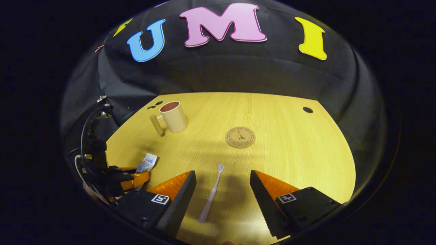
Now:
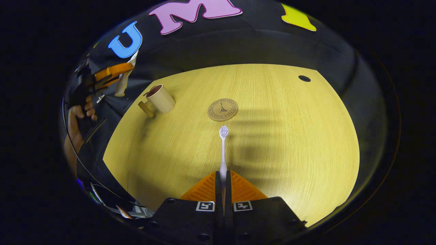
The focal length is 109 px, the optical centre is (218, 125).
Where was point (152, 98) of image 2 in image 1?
[167, 114]
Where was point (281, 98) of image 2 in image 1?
[291, 129]
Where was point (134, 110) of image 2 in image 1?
[136, 122]
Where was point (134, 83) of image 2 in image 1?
[139, 93]
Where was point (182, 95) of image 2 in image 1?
[194, 117]
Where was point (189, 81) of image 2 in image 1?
[201, 103]
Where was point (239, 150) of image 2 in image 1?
hidden
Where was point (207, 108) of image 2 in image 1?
[224, 134]
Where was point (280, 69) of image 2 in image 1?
[287, 100]
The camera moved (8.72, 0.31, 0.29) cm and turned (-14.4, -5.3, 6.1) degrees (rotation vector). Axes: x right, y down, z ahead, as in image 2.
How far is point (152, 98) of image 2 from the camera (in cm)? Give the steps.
Match in image 1: (167, 114)
Lens distortion: too large to triangulate
Depth: about 31.9 cm
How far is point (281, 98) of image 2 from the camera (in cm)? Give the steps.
Match in image 1: (291, 129)
Lens distortion: too large to triangulate
Depth: about 29.1 cm
